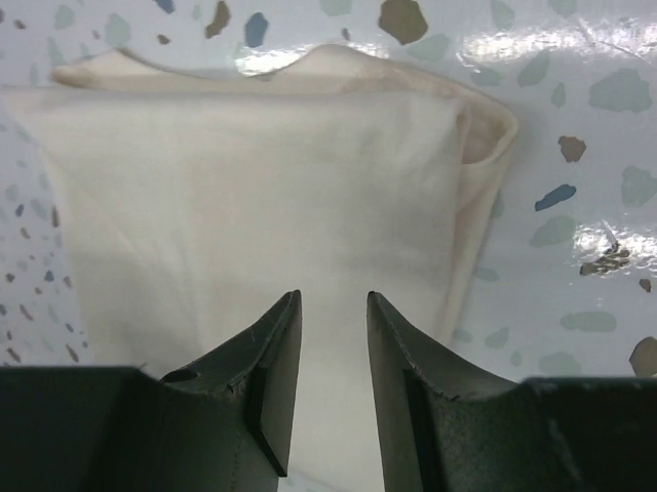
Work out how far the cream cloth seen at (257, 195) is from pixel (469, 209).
10.8 centimetres
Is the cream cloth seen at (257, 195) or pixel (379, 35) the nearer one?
pixel (379, 35)
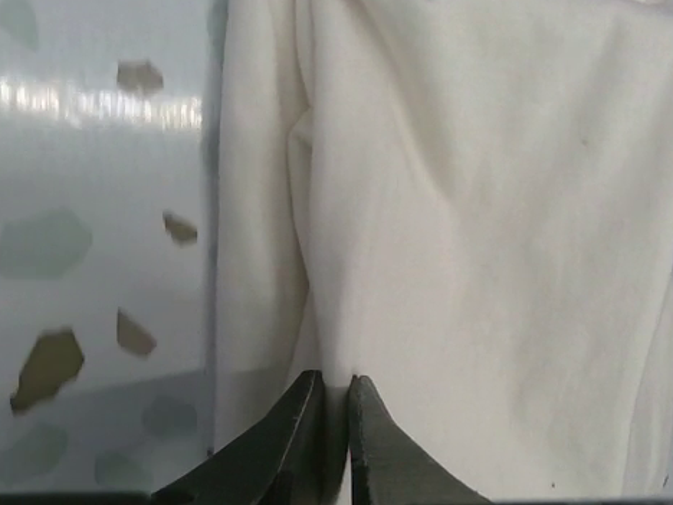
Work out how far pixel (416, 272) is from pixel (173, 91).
8.2 centimetres
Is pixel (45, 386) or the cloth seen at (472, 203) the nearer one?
pixel (45, 386)
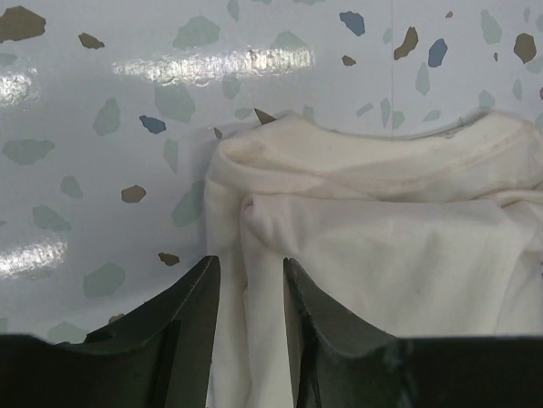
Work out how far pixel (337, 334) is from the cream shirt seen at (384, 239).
9.6 centimetres
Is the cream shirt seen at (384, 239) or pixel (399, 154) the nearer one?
the cream shirt seen at (384, 239)
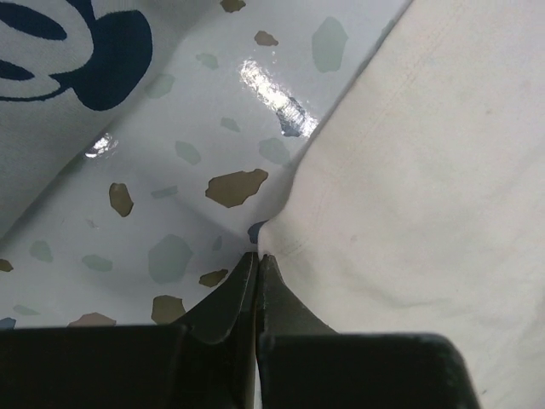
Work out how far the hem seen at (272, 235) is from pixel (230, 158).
4.0 centimetres
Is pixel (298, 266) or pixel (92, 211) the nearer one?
pixel (92, 211)
